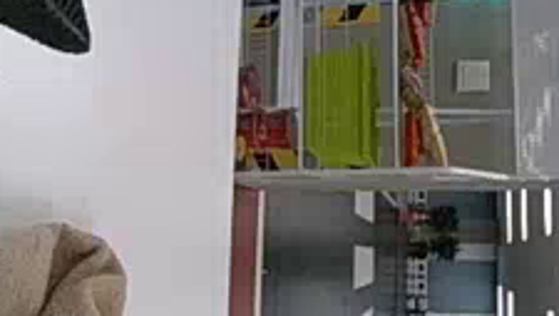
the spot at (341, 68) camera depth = 1.59 m
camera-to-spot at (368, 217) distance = 8.03 m
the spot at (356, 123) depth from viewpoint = 1.53 m
